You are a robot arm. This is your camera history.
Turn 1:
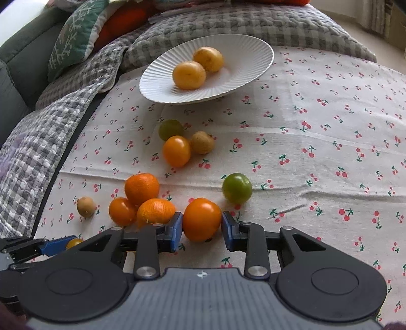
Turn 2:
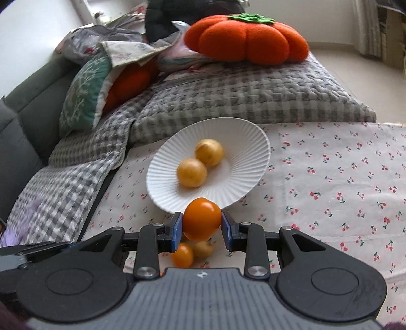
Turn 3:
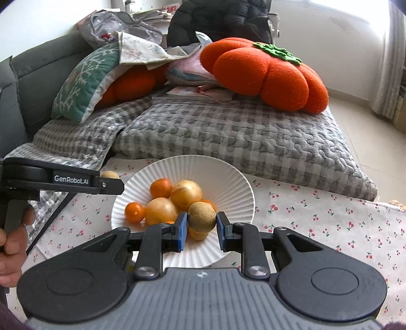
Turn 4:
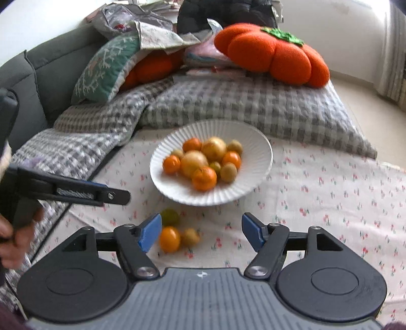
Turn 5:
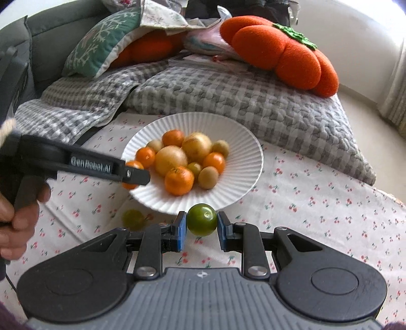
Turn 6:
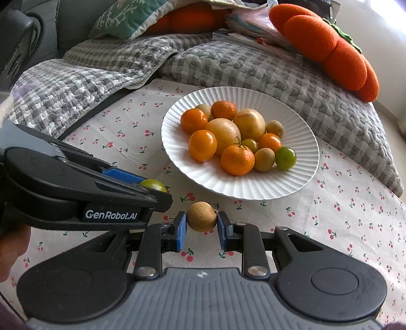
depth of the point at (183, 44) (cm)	42
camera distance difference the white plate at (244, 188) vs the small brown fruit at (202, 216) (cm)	6
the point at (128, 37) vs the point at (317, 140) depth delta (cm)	7
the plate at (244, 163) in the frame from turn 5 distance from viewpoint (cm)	27
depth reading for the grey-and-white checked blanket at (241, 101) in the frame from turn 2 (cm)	36
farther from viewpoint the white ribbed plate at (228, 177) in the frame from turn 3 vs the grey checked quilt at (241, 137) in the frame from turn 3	grey checked quilt
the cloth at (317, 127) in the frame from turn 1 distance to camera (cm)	19
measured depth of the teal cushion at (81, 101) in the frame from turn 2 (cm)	46
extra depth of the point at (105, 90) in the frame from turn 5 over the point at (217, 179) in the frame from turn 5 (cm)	15
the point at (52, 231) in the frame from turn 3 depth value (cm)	28
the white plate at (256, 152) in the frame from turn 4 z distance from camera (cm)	32
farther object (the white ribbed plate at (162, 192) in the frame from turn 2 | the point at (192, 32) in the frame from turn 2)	point at (192, 32) in the frame from turn 2
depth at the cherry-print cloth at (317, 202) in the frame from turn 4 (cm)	26
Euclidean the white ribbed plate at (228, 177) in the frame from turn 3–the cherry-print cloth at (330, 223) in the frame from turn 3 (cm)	19
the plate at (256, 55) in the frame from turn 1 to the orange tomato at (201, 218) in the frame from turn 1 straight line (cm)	25
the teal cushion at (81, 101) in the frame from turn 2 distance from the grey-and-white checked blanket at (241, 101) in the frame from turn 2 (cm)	46
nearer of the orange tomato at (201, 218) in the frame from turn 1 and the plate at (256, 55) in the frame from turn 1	orange tomato
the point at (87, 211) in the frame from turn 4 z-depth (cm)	32
